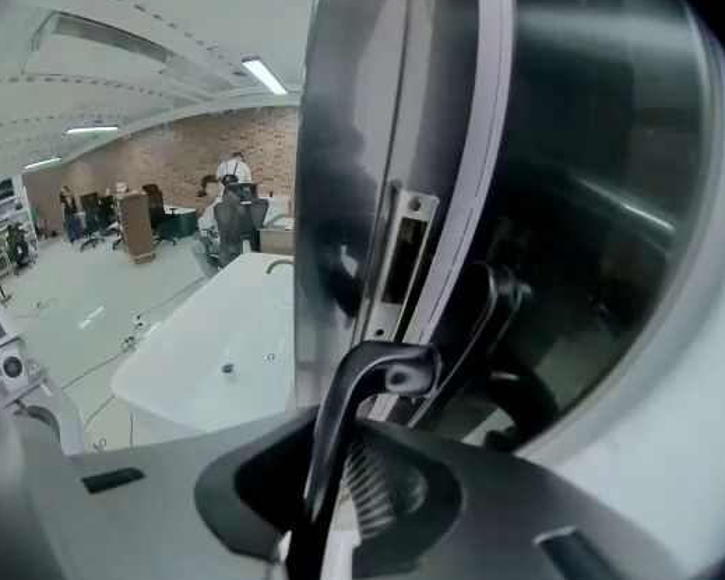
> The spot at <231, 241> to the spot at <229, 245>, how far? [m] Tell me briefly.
It comes to 0.05 meters.
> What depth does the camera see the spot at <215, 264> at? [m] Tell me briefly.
That's 2.09 meters.
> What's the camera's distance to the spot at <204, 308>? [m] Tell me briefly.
1.16 meters or so.
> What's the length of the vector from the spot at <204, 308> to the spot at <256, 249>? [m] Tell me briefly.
Looks like 1.15 meters.
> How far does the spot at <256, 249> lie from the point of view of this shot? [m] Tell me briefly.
That's 2.15 meters.
